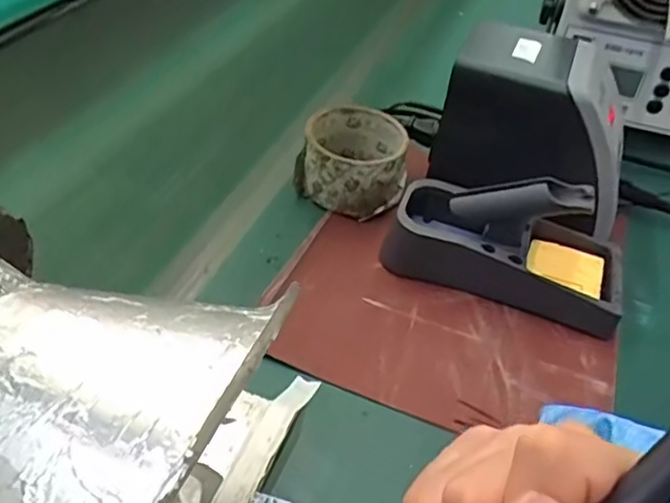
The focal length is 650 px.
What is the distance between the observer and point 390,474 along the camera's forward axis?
1.174 feet

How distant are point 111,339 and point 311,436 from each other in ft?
0.618

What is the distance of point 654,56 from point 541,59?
0.365ft

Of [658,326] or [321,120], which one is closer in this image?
[658,326]

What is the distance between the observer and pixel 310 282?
463mm

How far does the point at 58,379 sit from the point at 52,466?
0.096 ft

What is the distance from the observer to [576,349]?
44.5 cm

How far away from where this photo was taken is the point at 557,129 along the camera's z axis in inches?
20.01

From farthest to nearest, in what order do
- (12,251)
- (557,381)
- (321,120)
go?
1. (321,120)
2. (557,381)
3. (12,251)

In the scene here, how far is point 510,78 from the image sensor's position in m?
0.481

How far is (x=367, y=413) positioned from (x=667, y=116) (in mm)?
455

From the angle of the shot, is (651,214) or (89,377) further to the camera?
(651,214)

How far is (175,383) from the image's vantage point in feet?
0.658

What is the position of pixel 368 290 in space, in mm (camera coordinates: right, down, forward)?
(24, 28, 461)

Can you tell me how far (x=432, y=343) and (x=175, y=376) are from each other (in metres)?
0.259

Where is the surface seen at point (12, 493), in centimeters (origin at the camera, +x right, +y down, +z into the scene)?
(-8.6, 6.5, 17.2)

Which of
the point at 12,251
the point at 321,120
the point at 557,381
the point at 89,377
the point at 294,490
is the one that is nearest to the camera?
the point at 89,377

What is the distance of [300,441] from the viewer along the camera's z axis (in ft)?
1.189

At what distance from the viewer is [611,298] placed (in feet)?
1.489

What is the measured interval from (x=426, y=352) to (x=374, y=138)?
0.714 ft

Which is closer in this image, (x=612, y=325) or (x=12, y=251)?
(x=12, y=251)

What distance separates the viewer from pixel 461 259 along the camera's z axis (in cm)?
45.4

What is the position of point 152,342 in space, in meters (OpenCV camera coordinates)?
(-0.058, 0.029, 0.204)
